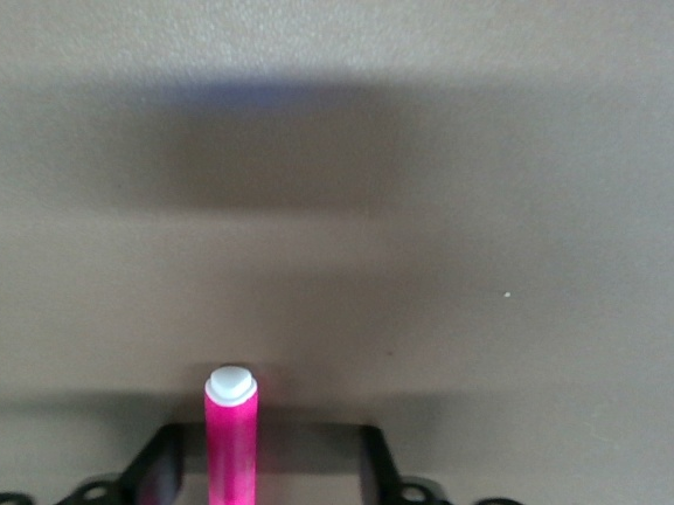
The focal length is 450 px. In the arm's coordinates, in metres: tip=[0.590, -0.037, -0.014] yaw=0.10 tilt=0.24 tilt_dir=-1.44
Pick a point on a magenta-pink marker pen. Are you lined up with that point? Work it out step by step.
Magenta-pink marker pen: pixel (230, 468)
Going straight down, the gripper lands at: (273, 447)
Error right in the image ≈ -0.012 m
Error up in the image ≈ 0.009 m (measured in the arm's xy plane; from this camera angle, the point appears below the landing spot)
Image right, in the arm's axes = (cos(yaw), sin(yaw)) = (cos(0.10), sin(0.10)) = (0.995, 0.100)
Image up, in the arm's axes = (-sin(yaw), cos(yaw)) = (-0.100, 0.995)
Move = error right × image right + error up × image up = -0.012 × (0.995, 0.100) + 0.009 × (-0.100, 0.995) = (-0.013, 0.008) m
Target = tip + move = (0.590, -0.037) + (-0.013, 0.008) = (0.577, -0.029) m
Length of the move = √((-0.013)² + 0.008²) = 0.015 m
Lined up (within 0.02 m)? 0.015 < 0.02, so yes
